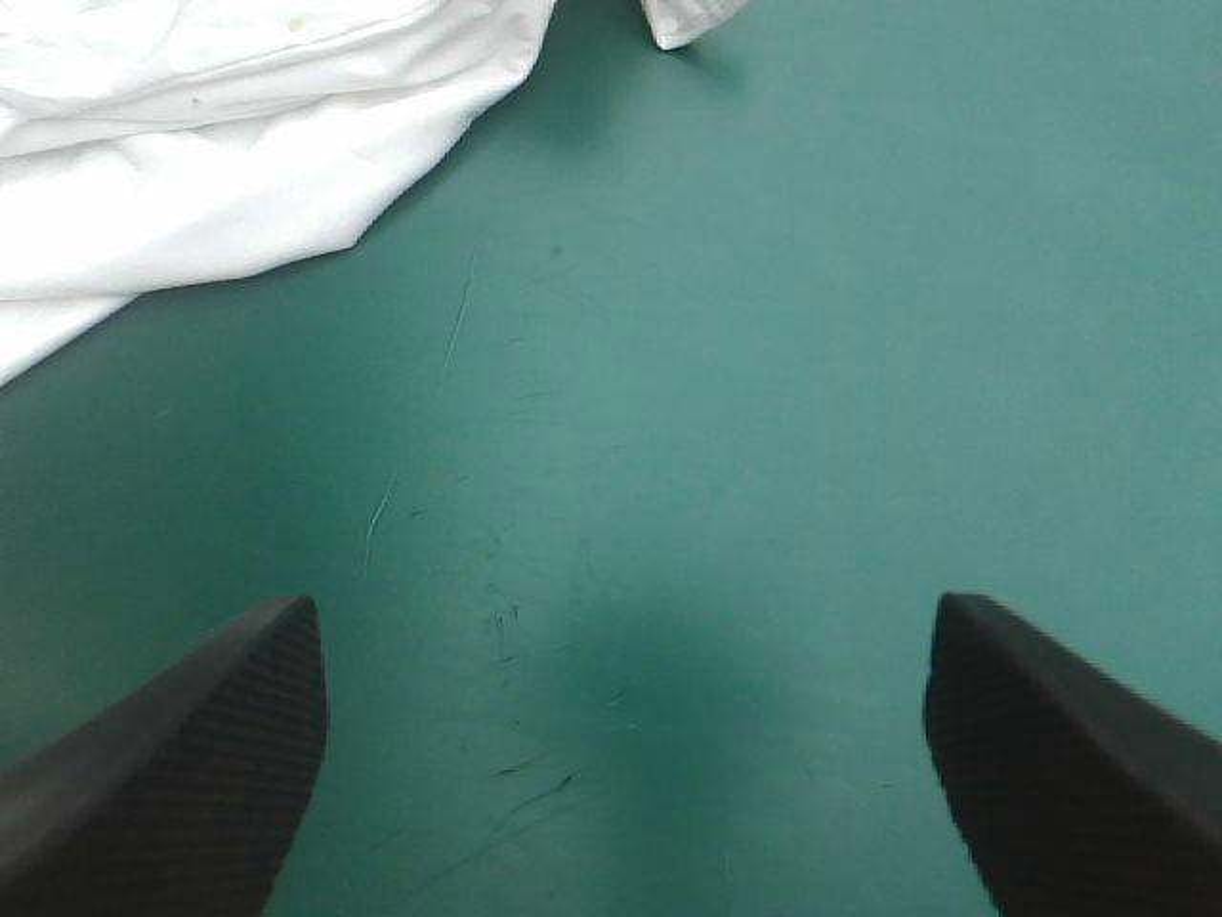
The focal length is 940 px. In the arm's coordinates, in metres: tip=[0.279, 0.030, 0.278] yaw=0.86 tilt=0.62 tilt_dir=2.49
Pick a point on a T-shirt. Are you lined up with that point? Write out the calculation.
T-shirt: at (209, 134)
Spot straight below the gripper: (631, 660)
Error right in the image ≈ -0.156 m
Error up in the image ≈ 0.183 m
Image right, in the arm's axes = (cos(yaw), sin(yaw)) = (cos(0.86), sin(0.86)) = (0.652, 0.758)
Image up, in the arm's axes = (-sin(yaw), cos(yaw)) = (-0.758, 0.652)
Move = error right × image right + error up × image up = -0.156 × (0.652, 0.758) + 0.183 × (-0.758, 0.652) = (-0.240, 0.001) m
Target = tip + move = (0.279, 0.030) + (-0.240, 0.001) = (0.039, 0.031) m
Distance to move = √((-0.240)² + 0.001²) = 0.240 m
Lined up (within 0.02 m)? 0.240 ≥ 0.02, so no
